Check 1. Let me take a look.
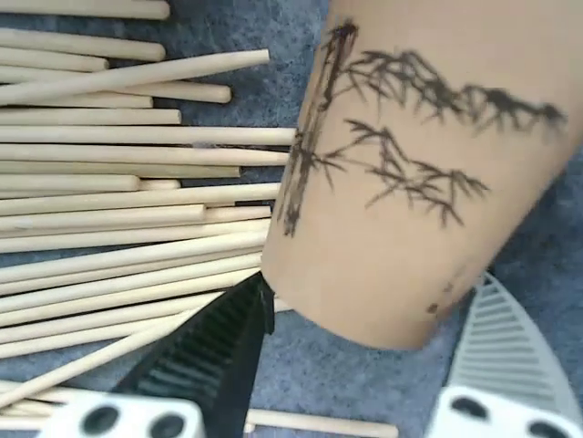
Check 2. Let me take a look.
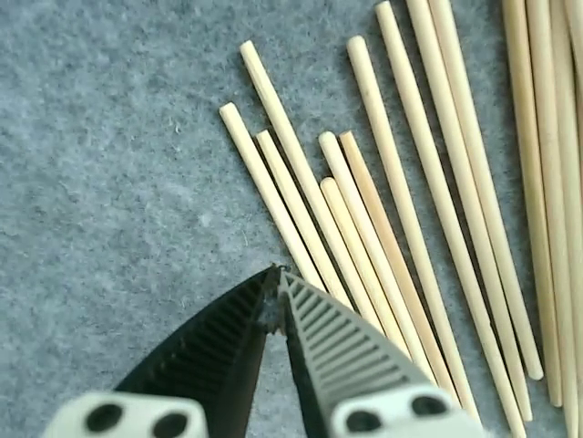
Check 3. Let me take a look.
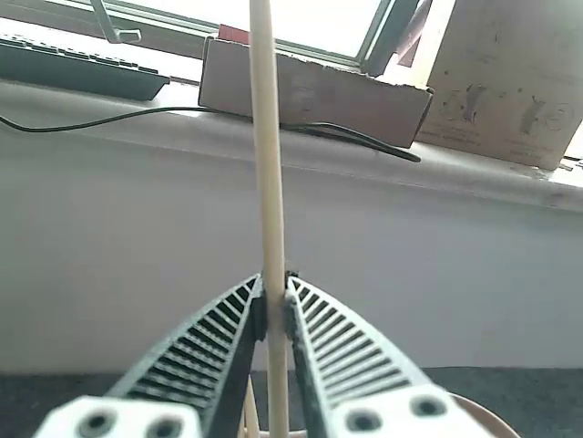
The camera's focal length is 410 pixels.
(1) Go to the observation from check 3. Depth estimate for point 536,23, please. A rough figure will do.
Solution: Somewhere near 417 mm.
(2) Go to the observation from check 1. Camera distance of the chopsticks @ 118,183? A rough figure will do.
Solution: 138 mm.
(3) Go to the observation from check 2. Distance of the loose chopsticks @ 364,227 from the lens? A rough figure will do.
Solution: Around 149 mm.
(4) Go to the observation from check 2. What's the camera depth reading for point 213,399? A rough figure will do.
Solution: About 80 mm.
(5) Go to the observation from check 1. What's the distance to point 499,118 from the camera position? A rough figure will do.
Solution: It's 73 mm away.
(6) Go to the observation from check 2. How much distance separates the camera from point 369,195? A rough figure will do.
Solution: Roughly 145 mm.
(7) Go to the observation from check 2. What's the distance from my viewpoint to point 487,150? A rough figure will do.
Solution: About 143 mm from the camera.
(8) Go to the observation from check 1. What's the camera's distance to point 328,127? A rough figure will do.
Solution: Its depth is about 88 mm.
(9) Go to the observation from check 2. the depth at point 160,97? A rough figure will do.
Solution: Roughly 136 mm.
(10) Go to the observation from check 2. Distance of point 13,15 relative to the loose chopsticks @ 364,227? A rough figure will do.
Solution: Somewhere around 133 mm.
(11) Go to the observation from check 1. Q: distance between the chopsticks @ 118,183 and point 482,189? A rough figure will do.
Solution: Around 111 mm, point to point.
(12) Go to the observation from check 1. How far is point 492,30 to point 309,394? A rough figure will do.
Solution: They're about 147 mm apart.
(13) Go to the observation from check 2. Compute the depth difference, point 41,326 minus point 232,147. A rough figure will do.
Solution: 24 mm, approximately.
